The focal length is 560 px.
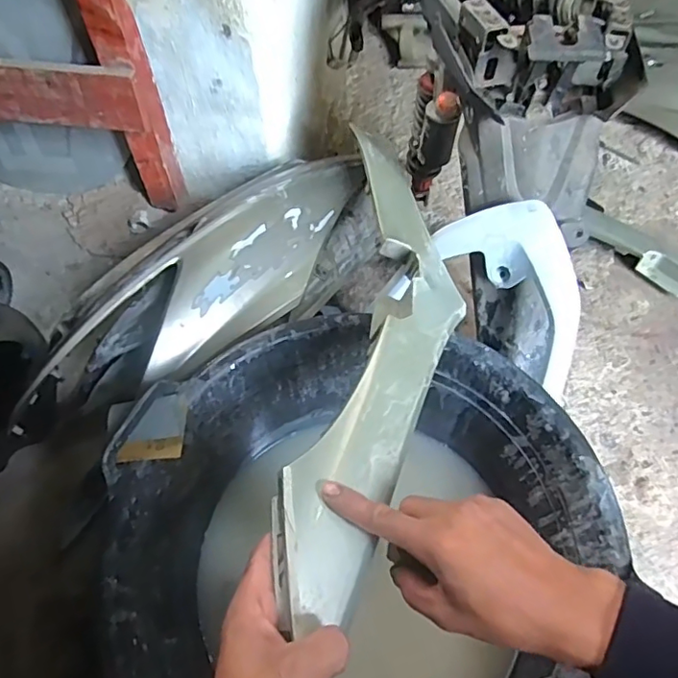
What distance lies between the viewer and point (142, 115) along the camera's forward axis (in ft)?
2.71

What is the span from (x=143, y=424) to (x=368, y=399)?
0.23m

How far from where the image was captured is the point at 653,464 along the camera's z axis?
799 millimetres

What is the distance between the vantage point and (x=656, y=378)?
0.88m

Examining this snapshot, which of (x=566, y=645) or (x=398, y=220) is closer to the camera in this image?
(x=566, y=645)

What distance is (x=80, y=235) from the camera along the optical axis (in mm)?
1023

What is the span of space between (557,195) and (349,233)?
306 millimetres

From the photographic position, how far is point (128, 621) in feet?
1.57

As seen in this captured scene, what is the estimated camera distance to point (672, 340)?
913mm

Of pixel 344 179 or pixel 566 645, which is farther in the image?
pixel 344 179

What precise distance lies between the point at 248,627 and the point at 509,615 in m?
0.15

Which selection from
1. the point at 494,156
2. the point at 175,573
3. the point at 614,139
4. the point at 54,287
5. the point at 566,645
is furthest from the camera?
the point at 614,139

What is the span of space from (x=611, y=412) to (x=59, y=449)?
797 millimetres

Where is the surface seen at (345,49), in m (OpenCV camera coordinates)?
(0.014, -0.648, 1.260)

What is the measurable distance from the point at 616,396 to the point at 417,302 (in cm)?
47.0

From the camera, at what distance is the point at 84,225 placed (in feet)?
3.35

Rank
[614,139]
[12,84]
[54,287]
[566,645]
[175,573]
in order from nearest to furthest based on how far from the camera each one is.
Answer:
1. [566,645]
2. [175,573]
3. [12,84]
4. [54,287]
5. [614,139]

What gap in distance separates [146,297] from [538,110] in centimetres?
55.0

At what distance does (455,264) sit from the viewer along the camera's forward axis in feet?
3.18

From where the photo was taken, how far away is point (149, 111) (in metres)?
0.84

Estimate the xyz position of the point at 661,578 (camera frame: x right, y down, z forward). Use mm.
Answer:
(410, 305, 716)

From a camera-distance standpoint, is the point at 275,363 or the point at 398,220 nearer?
the point at 275,363

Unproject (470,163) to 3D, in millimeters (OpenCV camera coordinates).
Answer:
(169, -225, 724)
